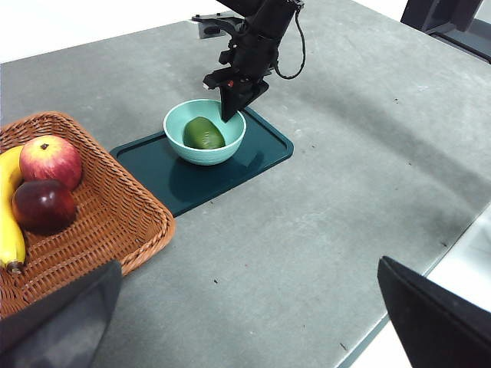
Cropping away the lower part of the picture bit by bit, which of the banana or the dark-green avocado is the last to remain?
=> The dark-green avocado
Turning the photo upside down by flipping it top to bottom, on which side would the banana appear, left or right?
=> Left
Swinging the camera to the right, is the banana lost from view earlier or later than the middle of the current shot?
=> Earlier
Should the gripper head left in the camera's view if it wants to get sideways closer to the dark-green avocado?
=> Yes
